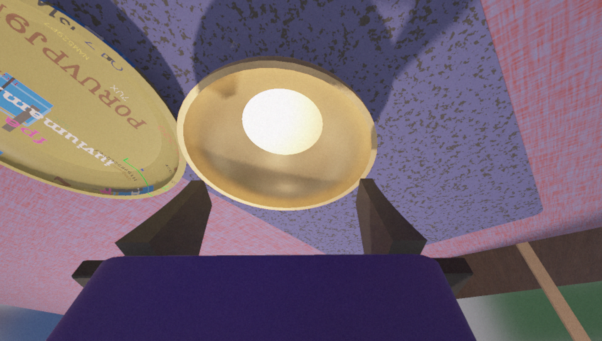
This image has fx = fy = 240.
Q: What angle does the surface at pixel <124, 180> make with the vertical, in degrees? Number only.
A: 65
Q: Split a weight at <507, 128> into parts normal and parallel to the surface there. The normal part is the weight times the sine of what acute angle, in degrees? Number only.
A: 90
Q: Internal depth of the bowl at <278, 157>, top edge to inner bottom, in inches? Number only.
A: 1.1
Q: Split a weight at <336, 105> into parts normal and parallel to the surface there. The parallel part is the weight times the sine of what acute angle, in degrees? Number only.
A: 36
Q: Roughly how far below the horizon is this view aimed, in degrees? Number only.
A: 42
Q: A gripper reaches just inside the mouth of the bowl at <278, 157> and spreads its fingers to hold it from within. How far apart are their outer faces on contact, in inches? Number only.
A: 3.9
